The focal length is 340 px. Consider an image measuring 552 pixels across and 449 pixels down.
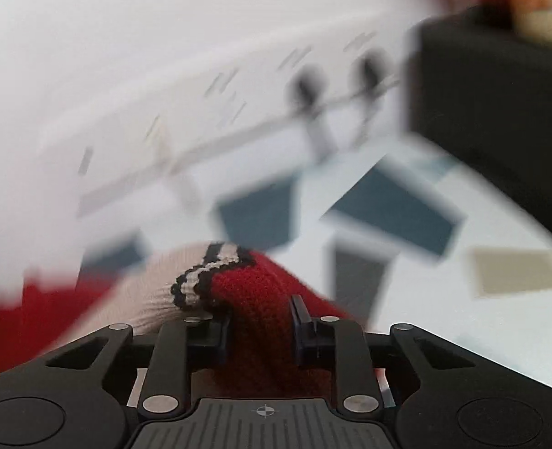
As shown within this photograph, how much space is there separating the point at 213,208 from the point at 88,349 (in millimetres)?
322

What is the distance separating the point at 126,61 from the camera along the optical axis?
0.999 feet

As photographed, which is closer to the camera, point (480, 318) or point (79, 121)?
point (480, 318)

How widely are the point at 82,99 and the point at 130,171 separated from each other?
10.2 cm

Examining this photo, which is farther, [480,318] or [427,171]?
[427,171]

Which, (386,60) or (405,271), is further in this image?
(386,60)

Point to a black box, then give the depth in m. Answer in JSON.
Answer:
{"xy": [528, 97], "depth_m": 0.212}

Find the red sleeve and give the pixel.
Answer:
(259,293)

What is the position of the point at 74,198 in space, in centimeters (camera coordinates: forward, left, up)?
(36.5, 24.3, 3.2)

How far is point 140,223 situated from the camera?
0.41 metres

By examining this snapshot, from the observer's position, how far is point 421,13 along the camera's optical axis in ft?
1.15

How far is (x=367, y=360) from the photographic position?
0.07 m

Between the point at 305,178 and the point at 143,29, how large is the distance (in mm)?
245

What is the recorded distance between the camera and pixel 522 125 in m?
0.23

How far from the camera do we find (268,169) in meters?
0.41

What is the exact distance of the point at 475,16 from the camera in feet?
0.86

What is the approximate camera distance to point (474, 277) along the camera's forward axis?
0.23 meters

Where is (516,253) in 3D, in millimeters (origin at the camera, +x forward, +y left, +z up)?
(236, -202, -23)

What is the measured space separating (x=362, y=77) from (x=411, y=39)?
0.09m
